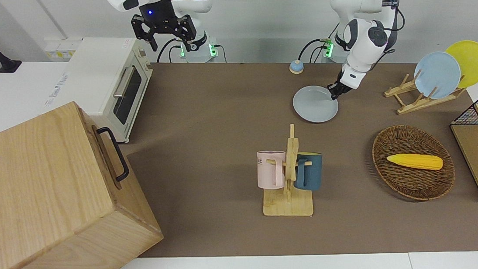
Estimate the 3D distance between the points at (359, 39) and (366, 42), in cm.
3.5
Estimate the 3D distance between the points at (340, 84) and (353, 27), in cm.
20.9
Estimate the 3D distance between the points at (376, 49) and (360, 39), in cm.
6.1
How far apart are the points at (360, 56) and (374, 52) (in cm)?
4.6
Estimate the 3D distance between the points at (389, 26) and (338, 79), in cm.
24.8
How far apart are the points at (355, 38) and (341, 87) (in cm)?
21.2
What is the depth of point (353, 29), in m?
0.89
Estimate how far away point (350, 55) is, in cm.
91.7
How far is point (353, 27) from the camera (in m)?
0.90
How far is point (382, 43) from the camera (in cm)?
82.6
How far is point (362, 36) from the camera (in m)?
0.85
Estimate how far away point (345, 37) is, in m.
0.94
